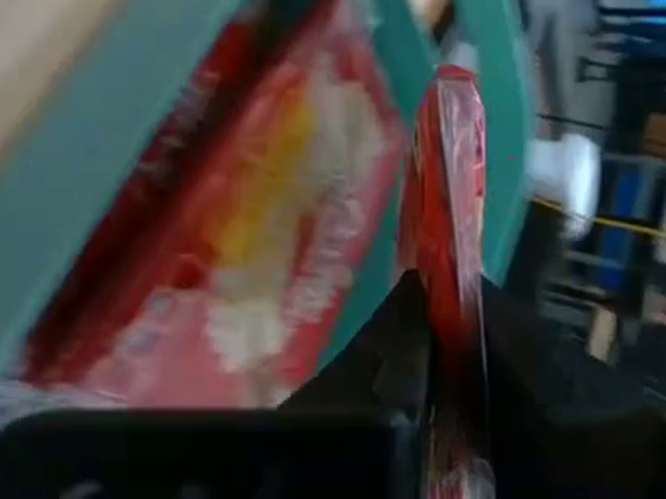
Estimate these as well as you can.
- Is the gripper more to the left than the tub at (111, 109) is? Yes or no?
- no
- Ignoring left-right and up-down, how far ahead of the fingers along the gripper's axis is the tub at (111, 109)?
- 5.5 cm in the pointing direction.
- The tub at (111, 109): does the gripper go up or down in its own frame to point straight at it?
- It's up.
